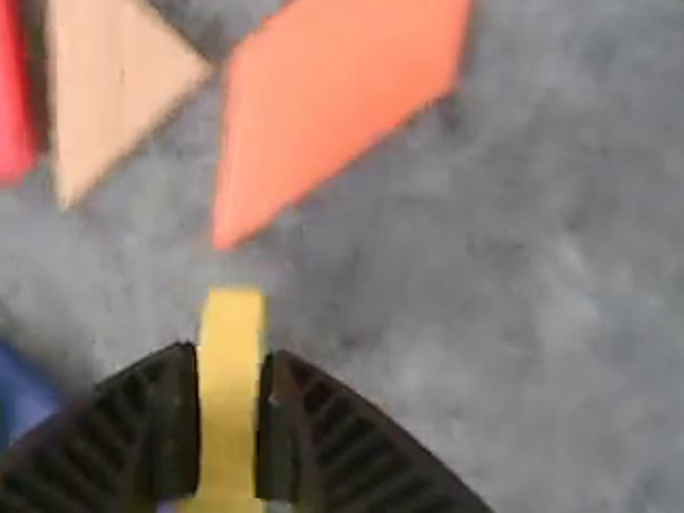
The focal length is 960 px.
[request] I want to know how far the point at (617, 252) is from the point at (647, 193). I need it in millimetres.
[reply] ~12 mm
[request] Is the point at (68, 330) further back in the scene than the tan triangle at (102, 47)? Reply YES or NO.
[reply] YES
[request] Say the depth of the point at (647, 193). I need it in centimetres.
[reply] ~17.5 cm
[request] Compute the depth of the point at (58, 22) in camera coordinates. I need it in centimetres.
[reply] ~14.3 cm
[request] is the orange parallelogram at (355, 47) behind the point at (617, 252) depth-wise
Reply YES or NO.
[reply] NO
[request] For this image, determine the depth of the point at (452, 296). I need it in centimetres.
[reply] ~17.6 cm
